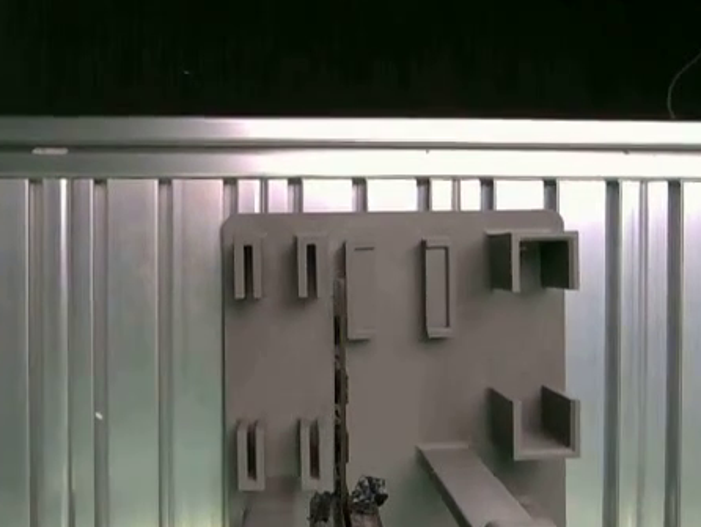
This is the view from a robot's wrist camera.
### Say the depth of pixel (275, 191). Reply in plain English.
Pixel (275, 191) has a depth from the camera of 37.7 cm.

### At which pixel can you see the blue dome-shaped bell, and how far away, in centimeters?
I can't answer that: there isn't a blue dome-shaped bell in the photo.

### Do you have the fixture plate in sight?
yes

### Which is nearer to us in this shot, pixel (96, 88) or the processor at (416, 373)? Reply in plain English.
There isn't a processor in this view.

